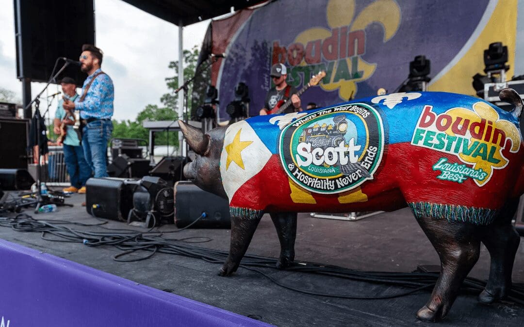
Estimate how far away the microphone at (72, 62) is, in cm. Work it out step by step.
Opposite edges: (61, 58), (81, 63)
Physical size across the view ≈ 23.9 cm
Apparent size = √((81 - 61)² + (63 - 58)²) = 21 px
Focal length ≈ 330 px
Depth = focal length · physical size / apparent size = 330 · 23.9 / 21 = 375.6 cm
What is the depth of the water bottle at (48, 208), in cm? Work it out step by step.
Opposite edges: (38, 210), (57, 207)
Physical size across the view ≈ 21.3 cm
Apparent size = √((57 - 38)² + (210 - 207)²) = 19 px
Depth = focal length · physical size / apparent size = 330 · 21.3 / 19 = 369.9 cm
